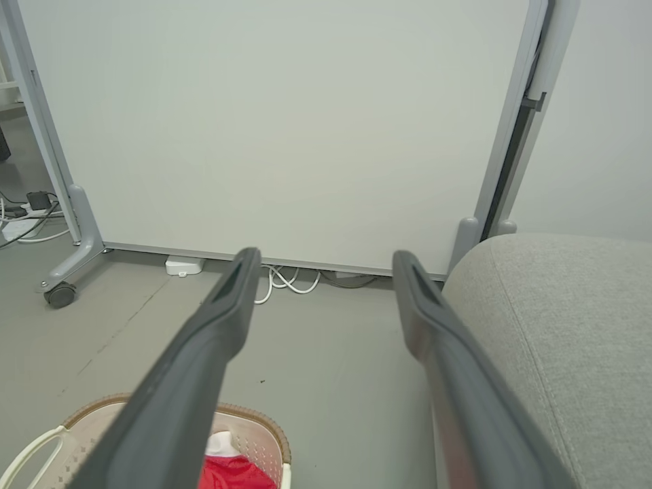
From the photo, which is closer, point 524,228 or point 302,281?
point 524,228

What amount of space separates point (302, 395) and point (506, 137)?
62.1cm

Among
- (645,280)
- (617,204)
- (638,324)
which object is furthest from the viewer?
(617,204)

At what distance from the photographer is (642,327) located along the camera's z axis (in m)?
0.275

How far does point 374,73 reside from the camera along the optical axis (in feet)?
1.965

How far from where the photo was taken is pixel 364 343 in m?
0.721

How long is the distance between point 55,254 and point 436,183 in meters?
1.094

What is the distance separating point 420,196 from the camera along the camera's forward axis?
0.710 m

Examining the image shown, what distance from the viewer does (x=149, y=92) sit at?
0.676m

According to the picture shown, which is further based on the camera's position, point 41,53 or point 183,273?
point 183,273

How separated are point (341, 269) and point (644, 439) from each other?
2.163 ft

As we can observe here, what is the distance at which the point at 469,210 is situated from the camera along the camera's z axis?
0.711 meters

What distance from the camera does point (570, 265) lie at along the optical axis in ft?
1.193

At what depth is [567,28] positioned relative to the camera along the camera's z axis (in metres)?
0.519

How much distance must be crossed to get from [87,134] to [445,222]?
830 millimetres

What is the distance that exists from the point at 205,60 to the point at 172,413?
28.15 inches

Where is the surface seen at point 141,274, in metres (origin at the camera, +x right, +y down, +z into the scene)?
(-0.507, 0.081, 0.913)

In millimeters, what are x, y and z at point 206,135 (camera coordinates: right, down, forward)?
(-254, -231, 706)

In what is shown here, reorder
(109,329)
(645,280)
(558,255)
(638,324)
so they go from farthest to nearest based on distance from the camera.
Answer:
(109,329), (558,255), (645,280), (638,324)

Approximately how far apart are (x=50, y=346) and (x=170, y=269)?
0.999 ft

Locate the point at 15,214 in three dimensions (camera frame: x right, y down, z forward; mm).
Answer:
(-1090, -106, 1142)

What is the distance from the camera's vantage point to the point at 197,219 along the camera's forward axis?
2.691 ft

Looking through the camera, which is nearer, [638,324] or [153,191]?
[638,324]
